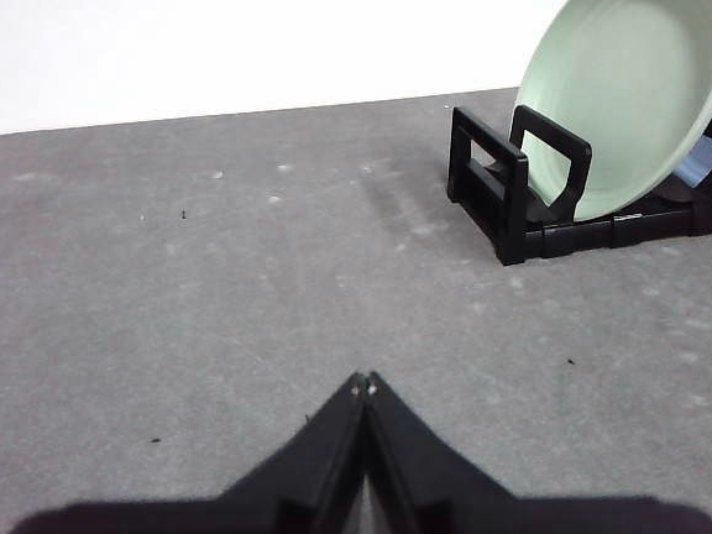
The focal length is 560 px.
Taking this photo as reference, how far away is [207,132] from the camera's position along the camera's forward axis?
0.635 meters

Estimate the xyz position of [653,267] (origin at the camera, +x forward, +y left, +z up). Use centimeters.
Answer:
(37.9, -20.1, 0.0)

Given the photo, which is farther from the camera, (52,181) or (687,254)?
(52,181)

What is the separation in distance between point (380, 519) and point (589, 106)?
1.334 ft

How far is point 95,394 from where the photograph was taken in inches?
11.50

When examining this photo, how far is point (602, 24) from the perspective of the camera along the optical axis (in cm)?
43.0

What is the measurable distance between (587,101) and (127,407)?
1.254 ft

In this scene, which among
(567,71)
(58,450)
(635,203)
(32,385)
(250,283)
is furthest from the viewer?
(567,71)

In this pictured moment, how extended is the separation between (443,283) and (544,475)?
153 mm

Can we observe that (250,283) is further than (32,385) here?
Yes

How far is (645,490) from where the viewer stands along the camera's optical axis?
234 millimetres

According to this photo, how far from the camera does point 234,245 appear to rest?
421 millimetres

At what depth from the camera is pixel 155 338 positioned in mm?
331

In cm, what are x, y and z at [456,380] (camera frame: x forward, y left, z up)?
(29.3, -5.3, -6.0)

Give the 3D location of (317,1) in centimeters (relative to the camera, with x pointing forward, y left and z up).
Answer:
(66.1, 4.5, 30.8)

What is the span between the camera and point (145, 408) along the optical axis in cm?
28.4

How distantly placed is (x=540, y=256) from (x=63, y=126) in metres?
0.565

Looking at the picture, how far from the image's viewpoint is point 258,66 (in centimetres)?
68.2

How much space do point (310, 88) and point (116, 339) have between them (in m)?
0.469

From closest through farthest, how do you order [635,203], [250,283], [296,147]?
[250,283] < [635,203] < [296,147]

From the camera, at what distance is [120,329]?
13.32 inches

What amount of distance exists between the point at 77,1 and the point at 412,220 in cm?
45.1

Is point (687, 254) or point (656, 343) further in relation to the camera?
point (687, 254)
